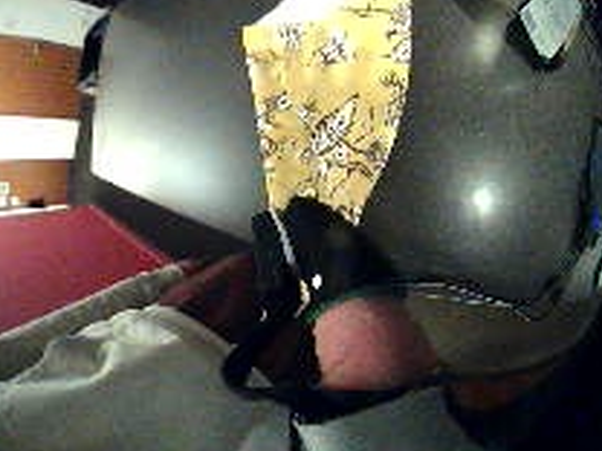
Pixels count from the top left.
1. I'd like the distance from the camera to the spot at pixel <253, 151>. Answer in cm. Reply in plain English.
About 33.9 cm from the camera.
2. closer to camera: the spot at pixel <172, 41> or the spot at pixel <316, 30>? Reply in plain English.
The spot at pixel <316, 30>, it seems.
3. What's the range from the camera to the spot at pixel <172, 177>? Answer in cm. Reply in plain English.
I'd say 42.4 cm.
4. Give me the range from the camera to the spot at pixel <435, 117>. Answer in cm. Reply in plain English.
The depth is 23.4 cm.
